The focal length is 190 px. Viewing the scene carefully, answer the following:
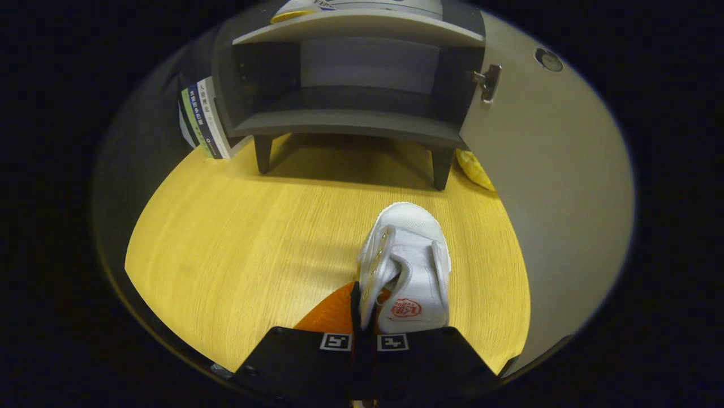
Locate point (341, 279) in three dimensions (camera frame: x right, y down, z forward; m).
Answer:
(-0.031, 0.093, 0.208)

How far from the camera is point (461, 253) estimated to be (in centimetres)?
23.0

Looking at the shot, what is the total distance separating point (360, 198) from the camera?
0.283m

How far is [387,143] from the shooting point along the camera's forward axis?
1.243 ft

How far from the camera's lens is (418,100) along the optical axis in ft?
0.981

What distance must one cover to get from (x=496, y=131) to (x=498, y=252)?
207 mm

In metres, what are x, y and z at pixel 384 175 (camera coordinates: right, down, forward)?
(0.031, -0.072, 0.316)

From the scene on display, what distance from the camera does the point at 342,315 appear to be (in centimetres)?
9.1

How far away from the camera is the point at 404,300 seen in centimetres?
9.5

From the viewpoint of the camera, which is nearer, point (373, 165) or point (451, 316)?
point (451, 316)

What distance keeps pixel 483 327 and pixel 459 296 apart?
7.3 cm

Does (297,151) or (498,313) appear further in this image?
(297,151)

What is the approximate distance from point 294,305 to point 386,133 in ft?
0.847

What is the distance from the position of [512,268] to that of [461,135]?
0.240 m

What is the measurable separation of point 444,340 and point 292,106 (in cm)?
36.5

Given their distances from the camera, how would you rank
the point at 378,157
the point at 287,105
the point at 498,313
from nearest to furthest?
the point at 498,313
the point at 287,105
the point at 378,157

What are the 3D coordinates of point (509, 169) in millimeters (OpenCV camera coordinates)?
(121, -41, 119)

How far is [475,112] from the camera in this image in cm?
15.4

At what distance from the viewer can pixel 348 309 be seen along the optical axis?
99 mm

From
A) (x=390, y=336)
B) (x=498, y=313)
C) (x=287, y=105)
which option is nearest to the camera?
(x=390, y=336)

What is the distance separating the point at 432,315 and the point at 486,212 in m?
0.264

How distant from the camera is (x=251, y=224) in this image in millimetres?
248
